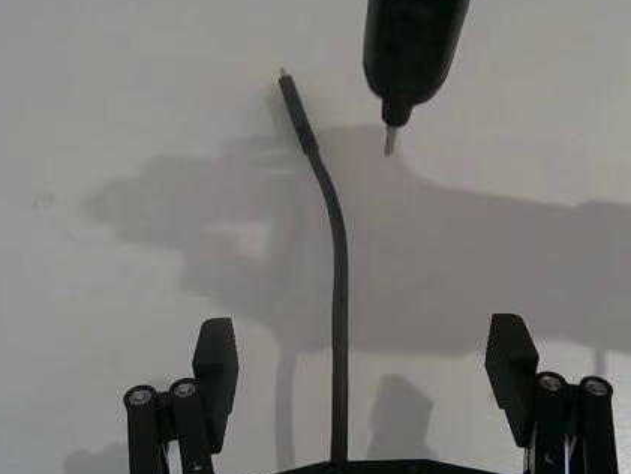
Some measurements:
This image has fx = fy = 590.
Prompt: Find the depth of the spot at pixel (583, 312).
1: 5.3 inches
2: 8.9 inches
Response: 2: 8.9 inches

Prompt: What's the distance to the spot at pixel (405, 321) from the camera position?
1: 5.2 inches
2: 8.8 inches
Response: 2: 8.8 inches

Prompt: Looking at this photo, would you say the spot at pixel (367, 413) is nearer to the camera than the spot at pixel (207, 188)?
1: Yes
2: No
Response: 1: Yes

